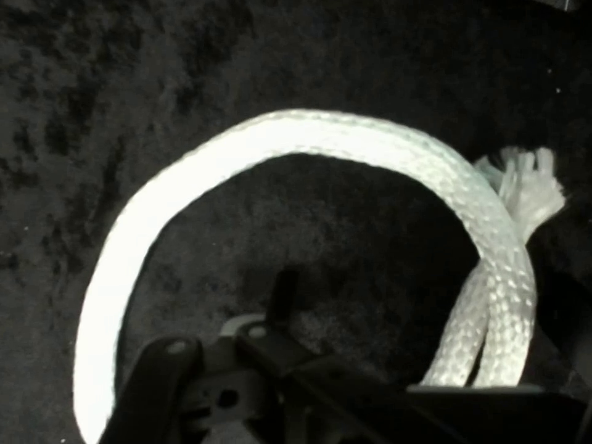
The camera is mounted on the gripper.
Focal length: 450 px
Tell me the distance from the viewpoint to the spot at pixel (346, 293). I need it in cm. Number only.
16.2
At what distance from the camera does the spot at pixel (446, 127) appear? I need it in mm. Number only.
142
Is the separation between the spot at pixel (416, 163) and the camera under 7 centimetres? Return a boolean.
False
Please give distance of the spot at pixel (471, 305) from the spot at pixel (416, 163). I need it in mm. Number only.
52
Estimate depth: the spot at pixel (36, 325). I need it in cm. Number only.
18.4
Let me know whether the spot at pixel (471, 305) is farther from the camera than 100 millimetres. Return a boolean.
True
